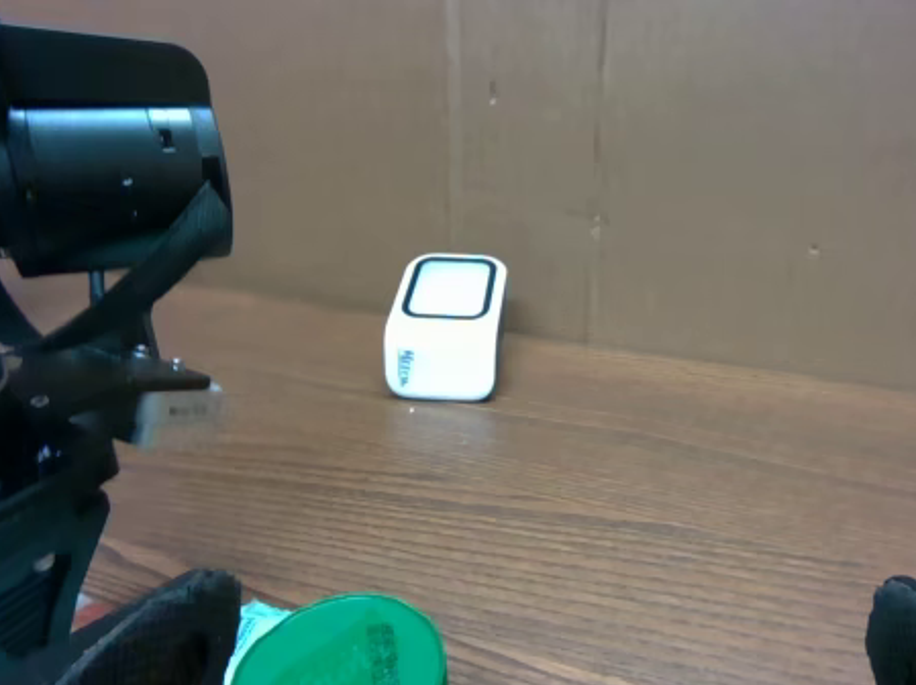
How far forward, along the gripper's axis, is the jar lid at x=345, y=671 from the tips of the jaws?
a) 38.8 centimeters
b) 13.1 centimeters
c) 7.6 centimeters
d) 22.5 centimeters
c
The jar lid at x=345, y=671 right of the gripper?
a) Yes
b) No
b
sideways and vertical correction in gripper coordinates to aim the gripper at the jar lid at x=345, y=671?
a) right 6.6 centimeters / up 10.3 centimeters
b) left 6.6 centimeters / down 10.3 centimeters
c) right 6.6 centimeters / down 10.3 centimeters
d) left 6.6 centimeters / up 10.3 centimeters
b
